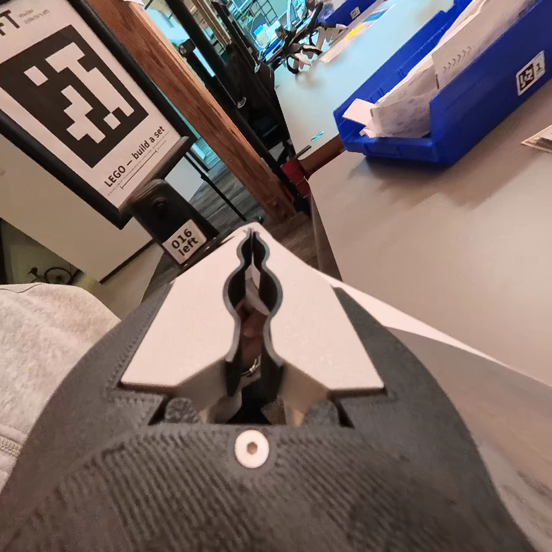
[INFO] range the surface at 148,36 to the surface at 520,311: 1.814 meters
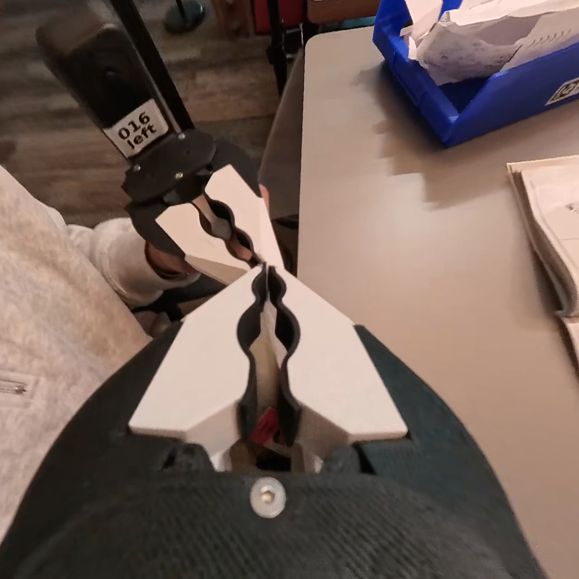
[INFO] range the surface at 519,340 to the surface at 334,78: 0.427 meters
